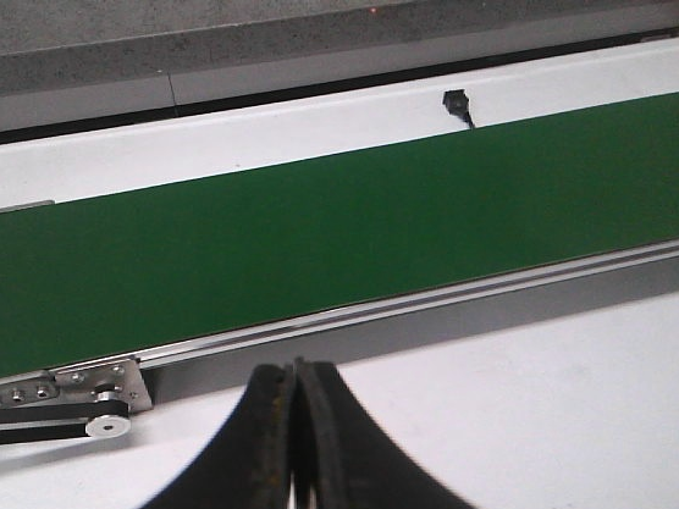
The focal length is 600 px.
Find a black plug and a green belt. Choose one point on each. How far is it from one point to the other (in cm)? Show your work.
Black plug: pixel (458, 106), depth: about 62.0 cm
Green belt: pixel (303, 244), depth: about 42.9 cm
Gap across the image: about 22.1 cm
Depth gap = 62.0 - 42.9 = 19.1 cm
Total distance = sqrt(gap across the image^2 + depth gap^2) = sqrt(22.1^2 + 19.1^2) = 29.2 cm
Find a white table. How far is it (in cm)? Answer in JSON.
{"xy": [511, 416], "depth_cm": 41.3}
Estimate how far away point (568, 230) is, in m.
0.43
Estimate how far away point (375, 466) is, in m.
0.08
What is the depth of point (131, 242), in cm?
43.7
